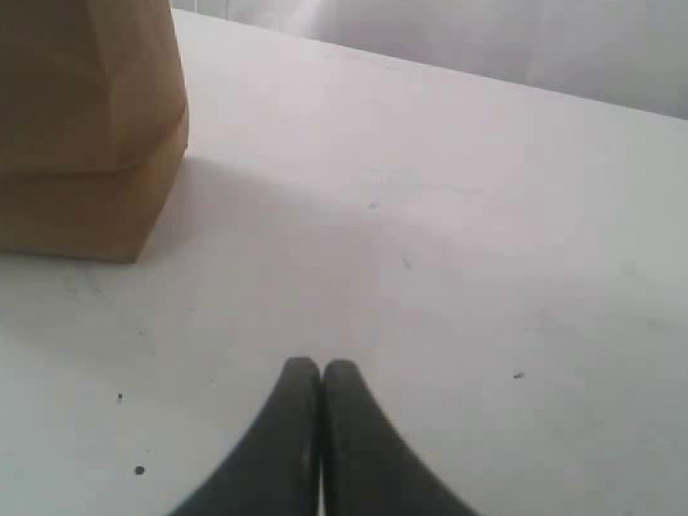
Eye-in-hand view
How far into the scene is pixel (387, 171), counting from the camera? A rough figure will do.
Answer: 510 mm
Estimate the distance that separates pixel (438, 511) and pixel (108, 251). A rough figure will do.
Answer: 343 mm
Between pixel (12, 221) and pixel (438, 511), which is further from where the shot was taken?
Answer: Pixel (12, 221)
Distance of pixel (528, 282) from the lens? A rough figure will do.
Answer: 416 mm
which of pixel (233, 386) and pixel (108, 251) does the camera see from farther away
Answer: Pixel (108, 251)
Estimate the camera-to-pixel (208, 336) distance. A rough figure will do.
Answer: 346 mm
